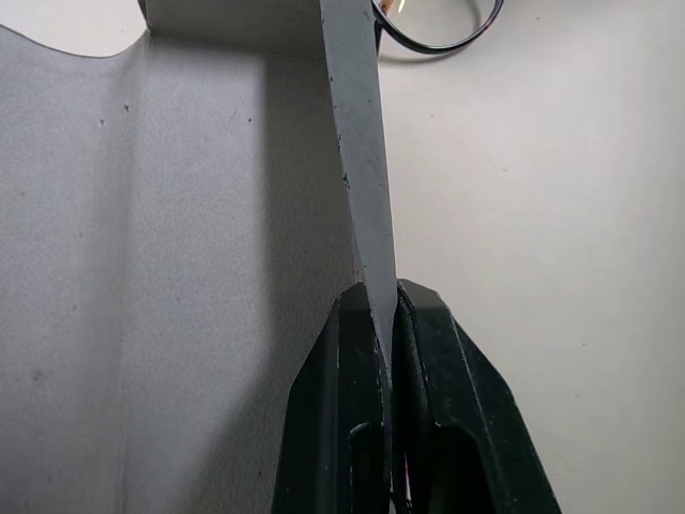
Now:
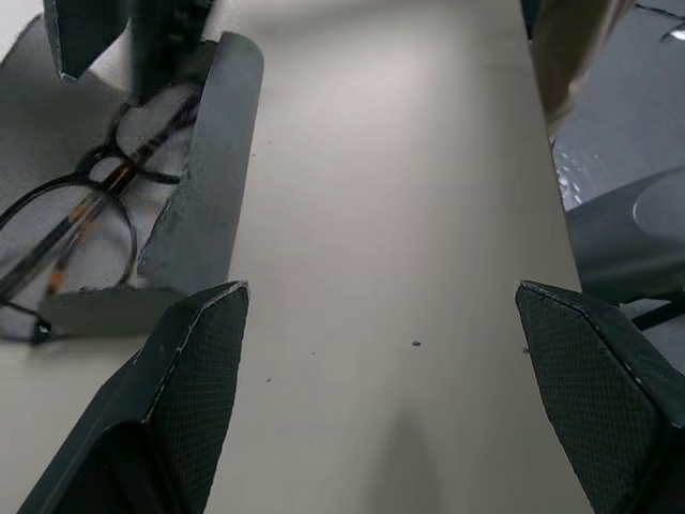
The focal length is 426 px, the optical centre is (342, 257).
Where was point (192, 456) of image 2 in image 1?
on the gripper
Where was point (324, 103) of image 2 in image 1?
[451, 129]
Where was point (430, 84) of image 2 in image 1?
[612, 94]
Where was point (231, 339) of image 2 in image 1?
on the gripper
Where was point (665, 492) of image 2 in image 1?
on the gripper
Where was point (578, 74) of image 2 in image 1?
out of view
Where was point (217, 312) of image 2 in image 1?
on the gripper
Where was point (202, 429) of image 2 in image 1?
on the gripper
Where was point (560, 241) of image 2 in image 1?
out of view
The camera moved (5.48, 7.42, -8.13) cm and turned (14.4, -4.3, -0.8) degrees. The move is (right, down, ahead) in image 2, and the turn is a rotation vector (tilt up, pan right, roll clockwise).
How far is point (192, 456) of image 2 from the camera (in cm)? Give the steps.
Match in image 1: it moves with the camera, so can't triangulate
Depth ≈ 6.6 cm
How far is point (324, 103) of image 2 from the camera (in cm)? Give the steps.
Match in image 1: (451, 129)
Lens distortion: small
With the camera's turn undone = (451, 129) rotated by (-14.4, 4.3, 0.8) degrees = (482, 240)
Parallax in x = 482 − 324 = 158 px
Pixels from centre = 482 − 342 = 140 px
Depth = (focal length × move right − pixels from centre × move ahead) ÷ parallax = (426 × 5.48 − 140 × (-8.13)) ÷ 158 = (2334.48 − (-1138.2)) ÷ 158 = 3472.68 ÷ 158 = 22.0 cm
